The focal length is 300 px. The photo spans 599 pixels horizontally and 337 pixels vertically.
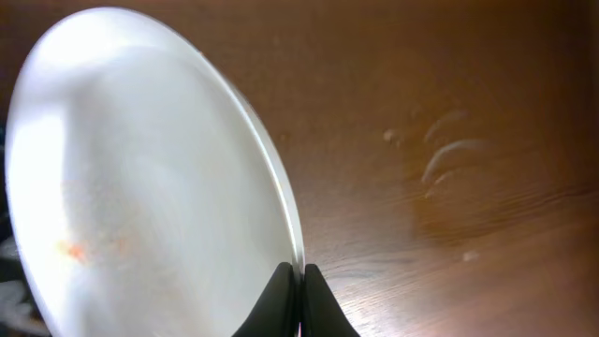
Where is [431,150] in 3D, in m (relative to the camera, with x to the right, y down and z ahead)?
(0.151, -0.020, 0.338)

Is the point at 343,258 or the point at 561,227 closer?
the point at 343,258

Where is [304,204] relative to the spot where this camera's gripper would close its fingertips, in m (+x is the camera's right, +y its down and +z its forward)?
(0.008, 0.000, 0.190)

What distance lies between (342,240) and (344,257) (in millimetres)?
18

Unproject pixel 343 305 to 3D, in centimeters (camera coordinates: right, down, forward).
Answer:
(4.6, 13.5, 29.7)

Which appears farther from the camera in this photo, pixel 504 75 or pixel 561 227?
pixel 561 227

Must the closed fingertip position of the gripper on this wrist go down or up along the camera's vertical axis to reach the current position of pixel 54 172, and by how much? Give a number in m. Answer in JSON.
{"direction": "up", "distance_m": 0.032}

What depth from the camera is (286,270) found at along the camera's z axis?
0.281 feet

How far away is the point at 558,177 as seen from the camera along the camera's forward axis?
16.35 inches

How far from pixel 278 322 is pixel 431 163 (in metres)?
0.320

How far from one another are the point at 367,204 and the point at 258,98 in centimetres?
14.9

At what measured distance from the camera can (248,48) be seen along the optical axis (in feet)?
0.883

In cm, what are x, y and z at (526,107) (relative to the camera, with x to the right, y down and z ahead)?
(30.2, -8.0, 39.5)

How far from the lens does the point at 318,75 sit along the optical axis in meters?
0.293

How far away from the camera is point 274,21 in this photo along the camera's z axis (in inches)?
10.94

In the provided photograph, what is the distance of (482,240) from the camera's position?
363 millimetres

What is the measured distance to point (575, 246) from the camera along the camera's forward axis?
0.425 m

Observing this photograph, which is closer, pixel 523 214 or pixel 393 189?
pixel 393 189

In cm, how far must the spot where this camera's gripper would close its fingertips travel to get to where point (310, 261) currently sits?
19.9

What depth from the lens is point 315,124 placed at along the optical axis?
290mm

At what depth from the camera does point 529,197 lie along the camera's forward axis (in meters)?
0.394

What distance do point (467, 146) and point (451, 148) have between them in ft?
0.083

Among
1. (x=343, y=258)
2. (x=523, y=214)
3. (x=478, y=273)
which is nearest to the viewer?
(x=343, y=258)

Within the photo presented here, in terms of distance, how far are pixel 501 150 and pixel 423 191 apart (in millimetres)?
134

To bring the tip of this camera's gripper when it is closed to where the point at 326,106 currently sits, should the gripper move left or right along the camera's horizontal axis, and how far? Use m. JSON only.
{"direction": "right", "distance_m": 0.029}

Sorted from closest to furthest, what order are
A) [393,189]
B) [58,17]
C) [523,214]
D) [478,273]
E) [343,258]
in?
[58,17] < [343,258] < [393,189] < [478,273] < [523,214]

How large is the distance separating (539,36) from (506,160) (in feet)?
0.596
